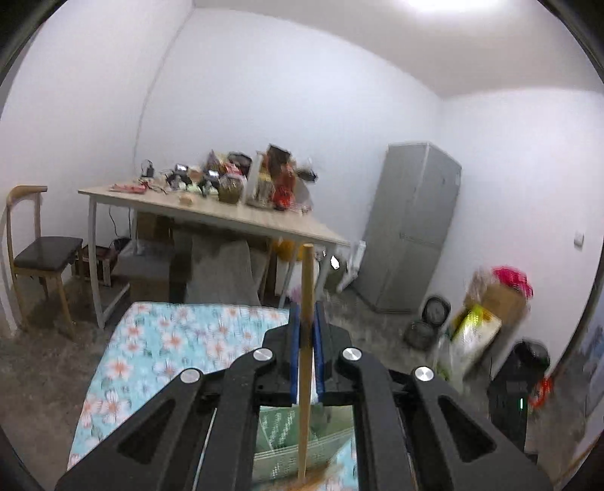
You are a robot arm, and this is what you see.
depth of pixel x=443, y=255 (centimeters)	208
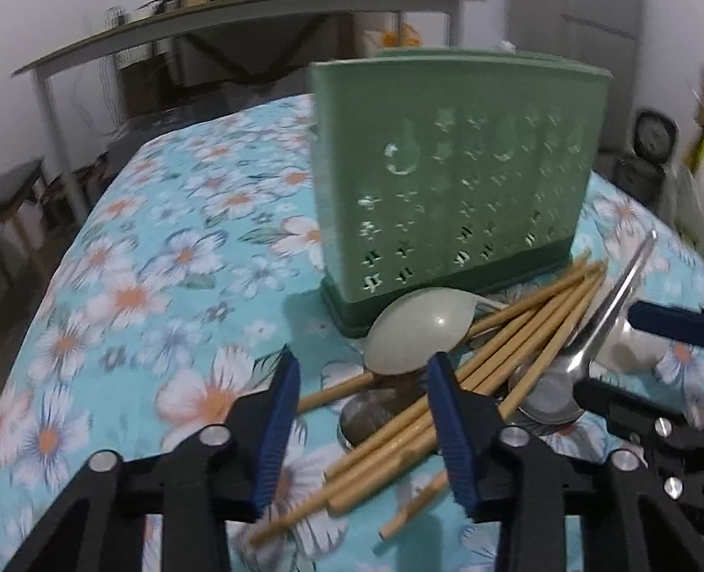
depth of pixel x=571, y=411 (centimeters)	16
